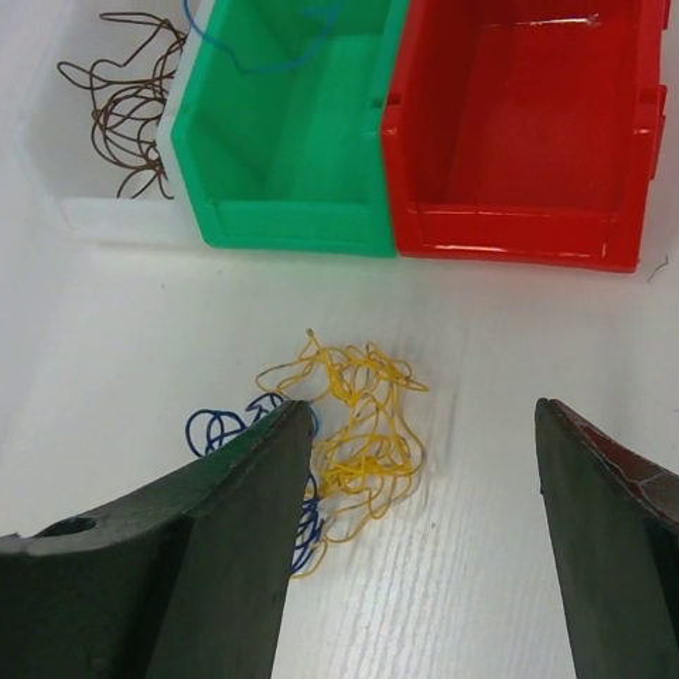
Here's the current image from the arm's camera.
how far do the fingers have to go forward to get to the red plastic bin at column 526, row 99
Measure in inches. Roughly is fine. ~10 inches
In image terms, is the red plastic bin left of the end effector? no
